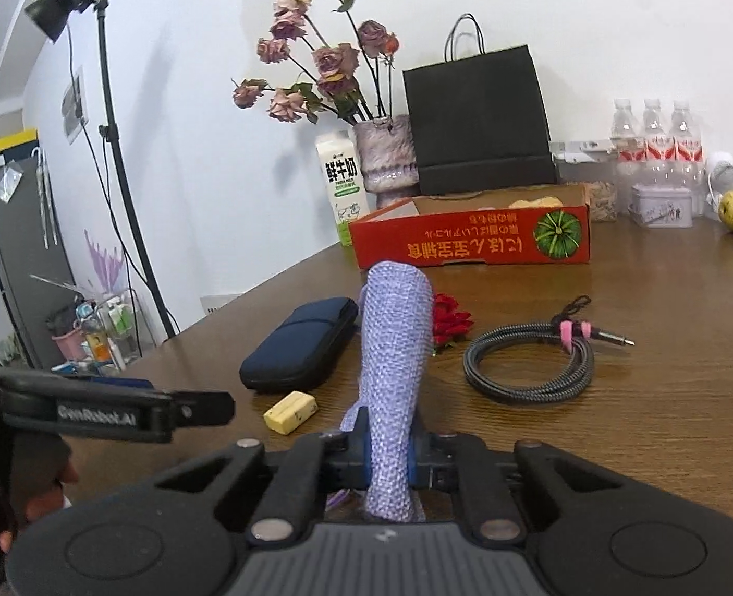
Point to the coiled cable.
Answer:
(533, 360)

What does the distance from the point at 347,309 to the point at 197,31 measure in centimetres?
117.7

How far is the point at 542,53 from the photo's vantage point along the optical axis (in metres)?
0.59

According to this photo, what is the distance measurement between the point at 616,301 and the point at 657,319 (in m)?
0.05

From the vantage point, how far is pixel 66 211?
1.86 meters

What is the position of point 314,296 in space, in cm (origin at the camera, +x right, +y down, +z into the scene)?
(-6.9, -0.3, 51.4)

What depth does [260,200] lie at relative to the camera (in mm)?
1075

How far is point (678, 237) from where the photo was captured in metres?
0.43

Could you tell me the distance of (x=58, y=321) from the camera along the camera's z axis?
1.87 m

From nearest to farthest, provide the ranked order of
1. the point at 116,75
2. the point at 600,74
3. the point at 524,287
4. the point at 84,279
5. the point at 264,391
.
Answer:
the point at 264,391 → the point at 524,287 → the point at 600,74 → the point at 116,75 → the point at 84,279

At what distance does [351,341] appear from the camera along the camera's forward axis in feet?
1.15

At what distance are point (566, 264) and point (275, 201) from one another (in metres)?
0.84

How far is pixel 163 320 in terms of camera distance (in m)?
0.89

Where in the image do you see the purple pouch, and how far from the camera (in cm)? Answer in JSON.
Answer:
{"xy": [394, 365], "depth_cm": 13.1}

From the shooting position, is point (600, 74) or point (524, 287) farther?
point (600, 74)

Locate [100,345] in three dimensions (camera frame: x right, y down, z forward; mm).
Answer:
(-1333, 211, 1591)

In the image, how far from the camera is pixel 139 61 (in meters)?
1.10

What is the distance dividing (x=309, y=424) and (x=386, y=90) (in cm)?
77.2

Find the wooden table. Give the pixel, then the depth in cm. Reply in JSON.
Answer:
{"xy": [673, 417], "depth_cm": 15.9}

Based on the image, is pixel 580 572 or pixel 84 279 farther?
pixel 84 279
